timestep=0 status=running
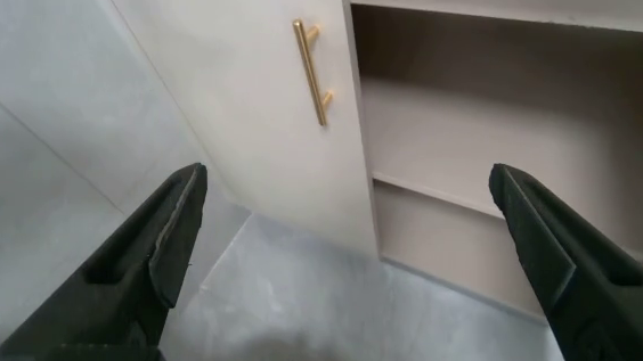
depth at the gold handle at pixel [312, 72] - 17.3 inches
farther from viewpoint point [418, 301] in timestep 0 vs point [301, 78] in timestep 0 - Point [418, 301] in timestep 0
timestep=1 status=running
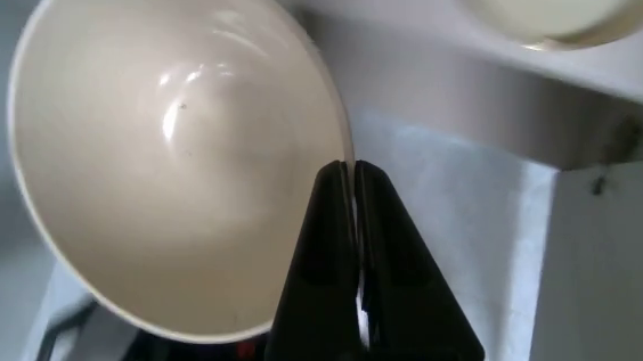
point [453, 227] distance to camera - 27.2 inches
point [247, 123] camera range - 7.4 inches
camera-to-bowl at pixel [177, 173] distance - 7.8 inches
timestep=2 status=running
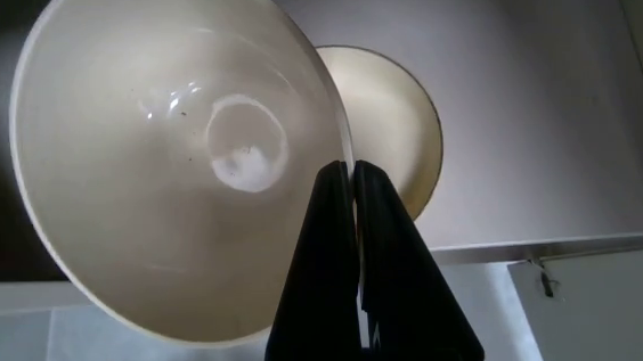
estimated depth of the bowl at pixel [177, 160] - 7.9 inches
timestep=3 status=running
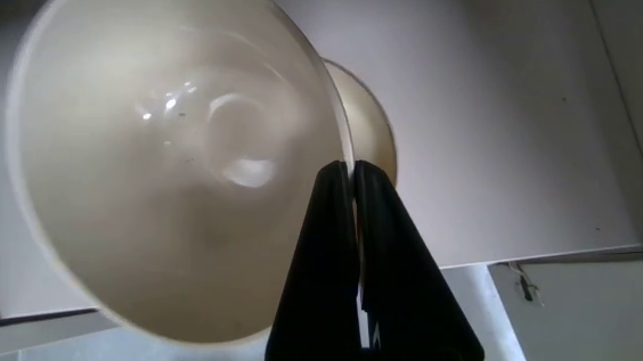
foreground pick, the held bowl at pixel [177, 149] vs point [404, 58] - The held bowl at pixel [177, 149]
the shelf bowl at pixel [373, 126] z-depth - 9.2 inches
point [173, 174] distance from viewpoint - 7.9 inches
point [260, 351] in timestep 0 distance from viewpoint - 35.0 inches
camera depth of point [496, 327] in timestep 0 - 32.4 inches
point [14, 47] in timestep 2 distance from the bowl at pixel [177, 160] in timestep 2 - 10.9 inches
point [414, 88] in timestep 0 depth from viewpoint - 28.8 inches
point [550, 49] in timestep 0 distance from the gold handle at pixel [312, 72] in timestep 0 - 22.2 inches
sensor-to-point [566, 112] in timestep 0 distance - 25.0 inches
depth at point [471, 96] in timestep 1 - 22.3 inches
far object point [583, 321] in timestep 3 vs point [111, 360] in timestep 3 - Point [111, 360] in timestep 3
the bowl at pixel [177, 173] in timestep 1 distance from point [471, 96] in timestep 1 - 19.4 inches
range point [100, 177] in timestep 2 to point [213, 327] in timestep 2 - 3.6 inches
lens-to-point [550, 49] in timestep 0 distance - 29.0 inches
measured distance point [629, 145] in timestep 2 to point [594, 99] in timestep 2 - 1.4 inches
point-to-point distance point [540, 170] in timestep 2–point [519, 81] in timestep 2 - 2.5 inches
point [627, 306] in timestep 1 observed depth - 14.2 inches
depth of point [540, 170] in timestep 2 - 9.3 inches
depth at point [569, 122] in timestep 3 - 8.6 inches
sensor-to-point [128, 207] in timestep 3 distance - 7.5 inches
